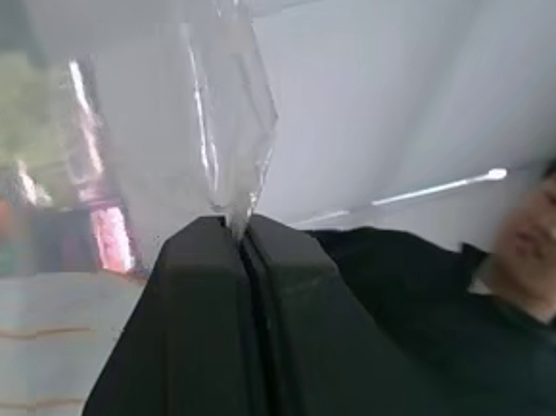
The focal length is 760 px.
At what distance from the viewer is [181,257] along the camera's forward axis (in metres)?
0.077

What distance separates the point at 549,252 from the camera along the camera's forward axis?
0.984 meters

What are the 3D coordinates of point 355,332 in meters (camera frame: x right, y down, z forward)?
(0.006, 0.011, 0.067)

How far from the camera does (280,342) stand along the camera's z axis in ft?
0.217

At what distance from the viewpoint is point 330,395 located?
60 mm

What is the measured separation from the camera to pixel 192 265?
0.075 meters

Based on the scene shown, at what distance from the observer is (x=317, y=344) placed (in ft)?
0.215

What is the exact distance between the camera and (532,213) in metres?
0.999

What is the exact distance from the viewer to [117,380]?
0.063 meters

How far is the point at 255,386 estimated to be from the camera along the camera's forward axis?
0.066m
